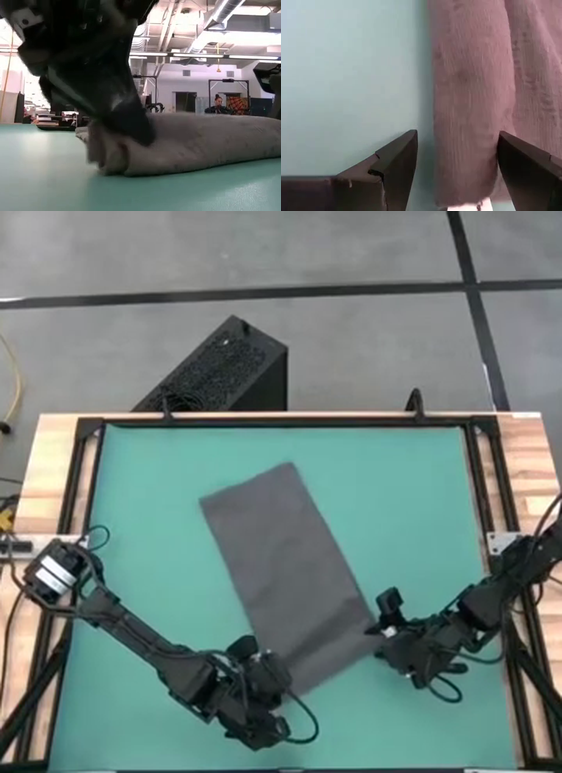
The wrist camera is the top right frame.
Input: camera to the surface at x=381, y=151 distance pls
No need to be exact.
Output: 78 millimeters
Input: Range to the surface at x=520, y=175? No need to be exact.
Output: 76 millimeters
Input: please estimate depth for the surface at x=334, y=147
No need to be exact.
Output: 106 millimeters
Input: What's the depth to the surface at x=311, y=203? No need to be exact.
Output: 38 millimeters
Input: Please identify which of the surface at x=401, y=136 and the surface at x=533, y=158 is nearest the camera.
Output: The surface at x=533, y=158
